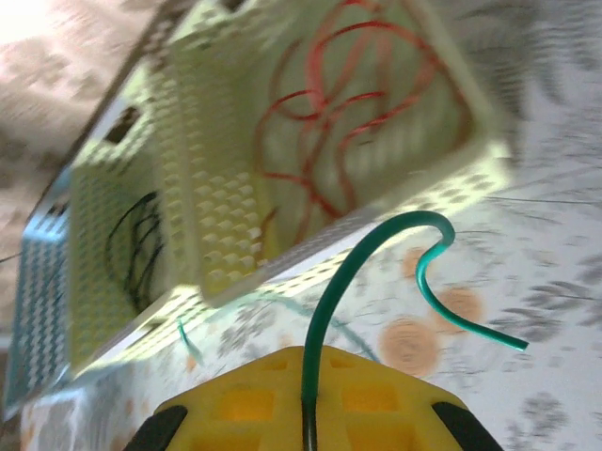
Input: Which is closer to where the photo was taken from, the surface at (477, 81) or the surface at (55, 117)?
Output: the surface at (477, 81)
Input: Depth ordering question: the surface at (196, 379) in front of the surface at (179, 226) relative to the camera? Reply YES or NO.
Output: NO
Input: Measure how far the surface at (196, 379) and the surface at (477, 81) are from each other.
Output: roughly 35.5 cm
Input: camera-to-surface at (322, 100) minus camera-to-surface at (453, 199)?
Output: roughly 11.5 cm
